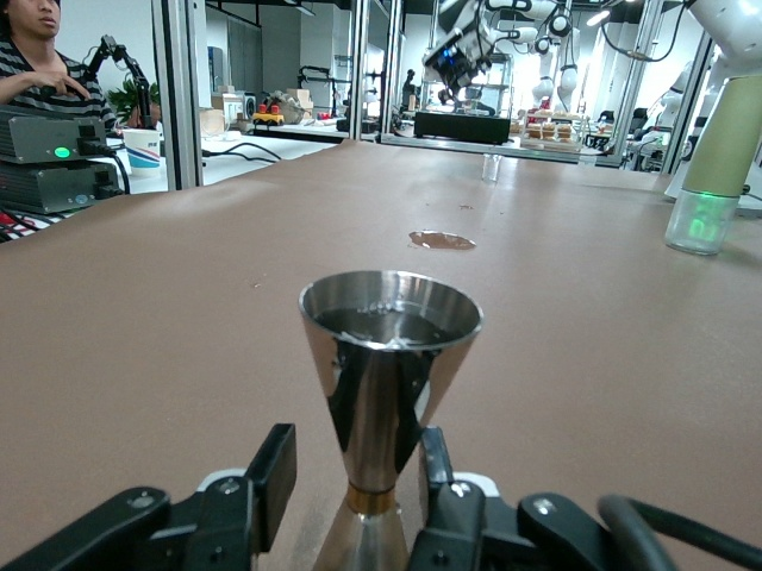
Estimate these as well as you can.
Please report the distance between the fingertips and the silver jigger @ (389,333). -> 6.4 centimetres
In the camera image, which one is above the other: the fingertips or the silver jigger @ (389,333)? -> the silver jigger @ (389,333)
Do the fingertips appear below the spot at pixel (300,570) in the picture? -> no
